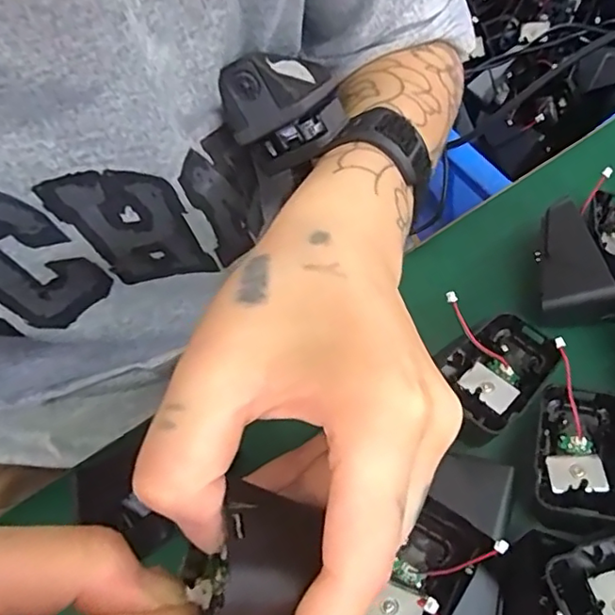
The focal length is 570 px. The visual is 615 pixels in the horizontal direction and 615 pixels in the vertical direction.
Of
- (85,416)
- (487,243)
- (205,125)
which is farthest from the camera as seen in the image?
(85,416)

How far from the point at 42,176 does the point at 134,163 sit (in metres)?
0.029

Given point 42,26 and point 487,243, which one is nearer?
point 42,26

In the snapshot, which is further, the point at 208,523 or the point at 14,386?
the point at 14,386

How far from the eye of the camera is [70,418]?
1.355 ft

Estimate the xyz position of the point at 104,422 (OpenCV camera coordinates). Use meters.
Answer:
(-0.123, 0.076, 0.413)

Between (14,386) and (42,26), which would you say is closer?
(42,26)

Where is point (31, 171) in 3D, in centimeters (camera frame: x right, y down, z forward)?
(-8.8, -4.5, 22.7)

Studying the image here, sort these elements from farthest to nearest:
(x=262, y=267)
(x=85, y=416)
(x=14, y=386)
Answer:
(x=85, y=416), (x=14, y=386), (x=262, y=267)

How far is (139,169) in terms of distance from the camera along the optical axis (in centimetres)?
23.3

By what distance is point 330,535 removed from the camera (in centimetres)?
14.5

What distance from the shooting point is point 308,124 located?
25.3 cm

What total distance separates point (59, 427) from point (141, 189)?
0.229 m

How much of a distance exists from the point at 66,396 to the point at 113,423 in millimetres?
32

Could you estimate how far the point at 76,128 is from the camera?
0.717ft

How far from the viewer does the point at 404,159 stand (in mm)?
243

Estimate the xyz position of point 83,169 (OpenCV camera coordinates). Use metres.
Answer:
(-0.075, -0.048, 0.233)

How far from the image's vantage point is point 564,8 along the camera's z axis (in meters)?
0.521

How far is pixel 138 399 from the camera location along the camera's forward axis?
16.12 inches

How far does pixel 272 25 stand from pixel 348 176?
72mm

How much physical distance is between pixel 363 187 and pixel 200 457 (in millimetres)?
117

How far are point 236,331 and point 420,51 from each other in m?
0.207

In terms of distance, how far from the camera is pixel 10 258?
25.9 cm
